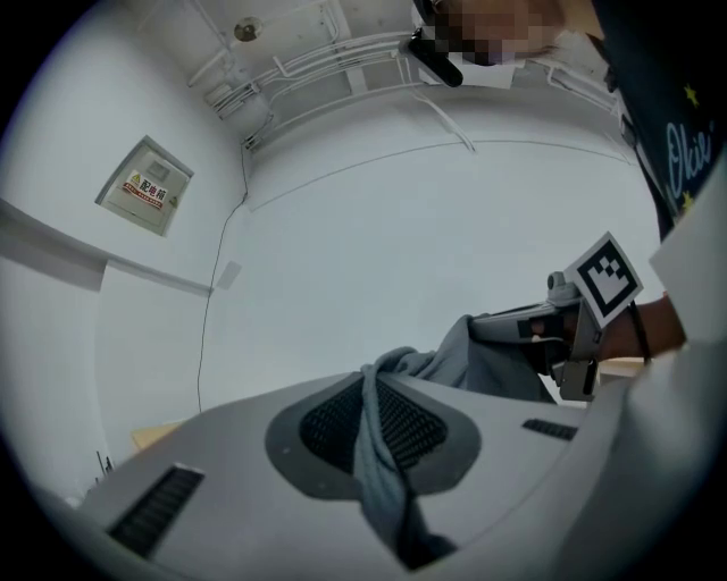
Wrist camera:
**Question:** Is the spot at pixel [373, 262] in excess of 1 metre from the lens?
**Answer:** No.

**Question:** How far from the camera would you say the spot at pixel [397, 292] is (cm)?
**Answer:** Around 72.5 centimetres.

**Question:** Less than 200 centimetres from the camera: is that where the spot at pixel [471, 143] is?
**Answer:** Yes.

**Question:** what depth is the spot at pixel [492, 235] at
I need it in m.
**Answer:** Around 0.679 metres.

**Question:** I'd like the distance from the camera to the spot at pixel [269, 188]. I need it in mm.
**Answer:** Around 1186 millimetres.

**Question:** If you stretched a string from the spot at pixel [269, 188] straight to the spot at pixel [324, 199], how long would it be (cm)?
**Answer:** Around 62.1 centimetres.

